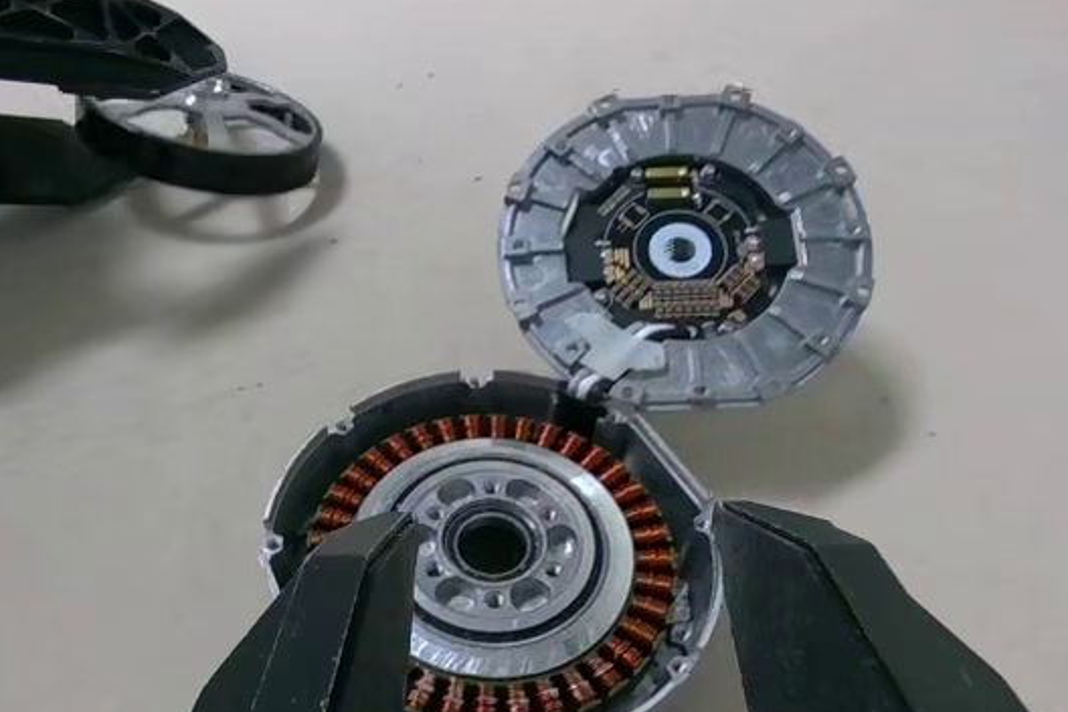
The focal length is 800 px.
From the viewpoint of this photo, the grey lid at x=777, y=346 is 0.192 meters away.
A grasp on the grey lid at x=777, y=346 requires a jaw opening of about 0.092 meters.
